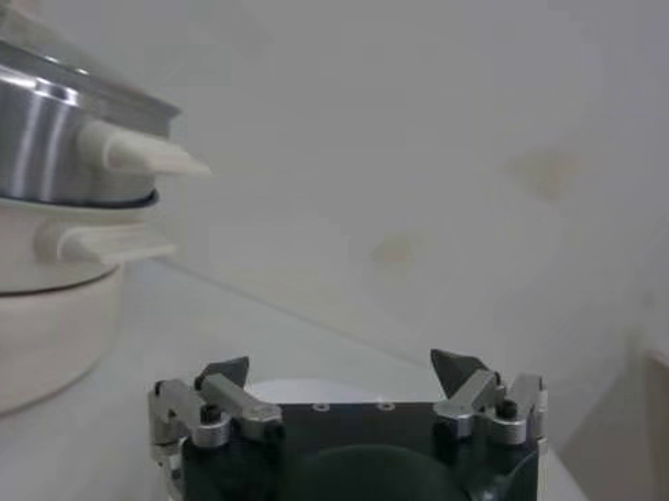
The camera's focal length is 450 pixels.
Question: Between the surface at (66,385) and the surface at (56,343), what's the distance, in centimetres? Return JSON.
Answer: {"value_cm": 5.9}

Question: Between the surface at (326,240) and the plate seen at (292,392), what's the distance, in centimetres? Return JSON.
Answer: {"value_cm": 26.8}

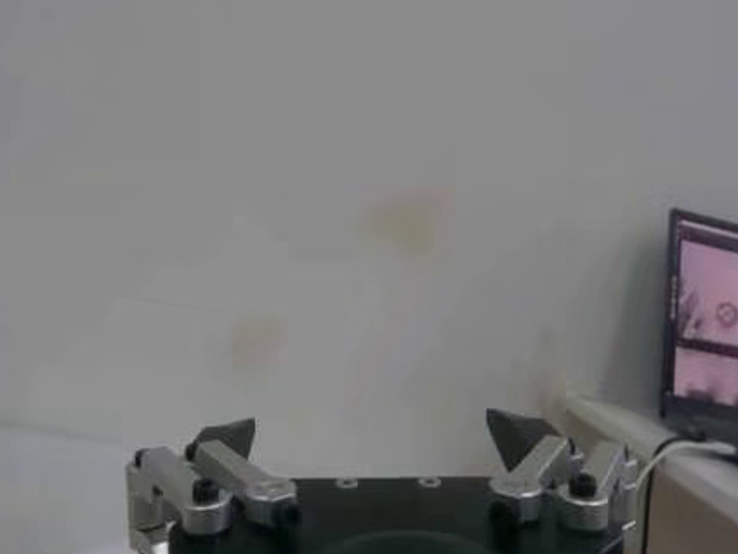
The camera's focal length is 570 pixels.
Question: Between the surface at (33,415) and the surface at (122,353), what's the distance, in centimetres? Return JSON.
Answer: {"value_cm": 12.0}

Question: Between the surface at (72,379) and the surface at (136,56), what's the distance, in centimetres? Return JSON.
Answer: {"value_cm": 35.6}

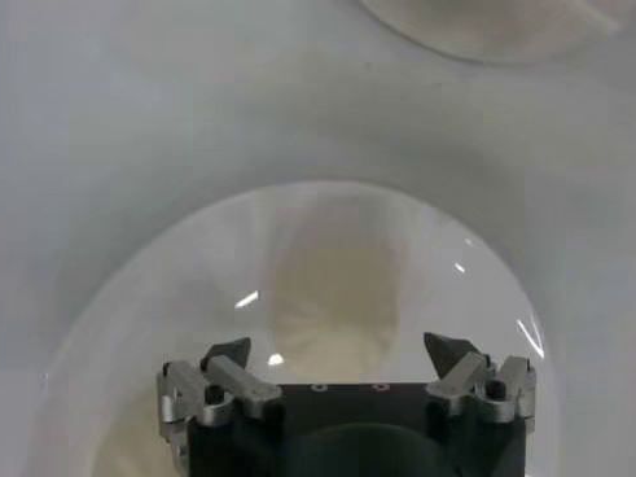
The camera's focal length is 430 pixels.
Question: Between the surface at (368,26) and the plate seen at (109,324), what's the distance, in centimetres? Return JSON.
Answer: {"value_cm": 23.4}

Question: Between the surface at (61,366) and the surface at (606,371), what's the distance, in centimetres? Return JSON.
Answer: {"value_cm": 36.4}

